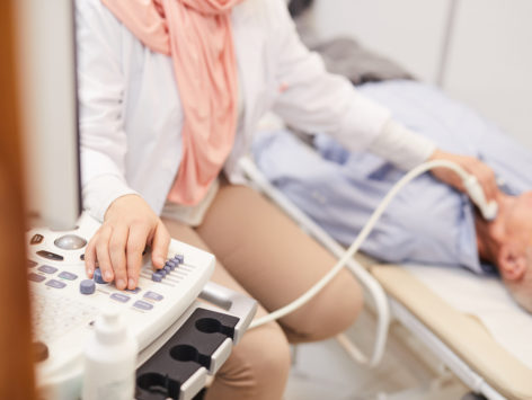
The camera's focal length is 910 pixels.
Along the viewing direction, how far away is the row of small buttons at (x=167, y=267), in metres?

I'd say 1.301 metres.

